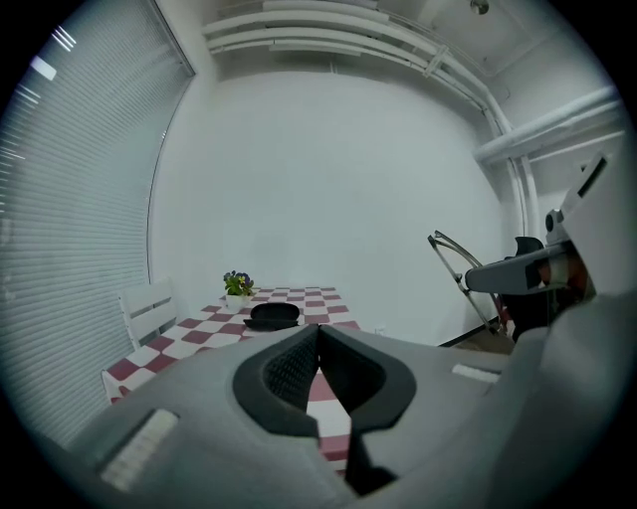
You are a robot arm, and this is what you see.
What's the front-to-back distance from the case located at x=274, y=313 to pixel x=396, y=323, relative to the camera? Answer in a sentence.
Relative to the case located at x=274, y=313, pixel x=396, y=323 is further back by 18.7 in.
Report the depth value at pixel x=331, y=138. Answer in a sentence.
Pixel x=331, y=138 sits 34.1 in from the camera.
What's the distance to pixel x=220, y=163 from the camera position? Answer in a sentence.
The range from the camera to pixel x=220, y=163 is 31.6 in.
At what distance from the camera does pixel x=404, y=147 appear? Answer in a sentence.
Pixel x=404, y=147 sits 36.1 in from the camera.
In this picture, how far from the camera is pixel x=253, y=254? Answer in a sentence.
The distance from the camera to pixel x=253, y=254 is 34.0 in.
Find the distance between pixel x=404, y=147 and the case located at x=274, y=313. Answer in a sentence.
The segment joining pixel x=404, y=147 and the case located at x=274, y=313 has a length of 54.1 in.
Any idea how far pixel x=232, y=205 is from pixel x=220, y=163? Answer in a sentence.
Pixel x=232, y=205 and pixel x=220, y=163 are 12.6 in apart.
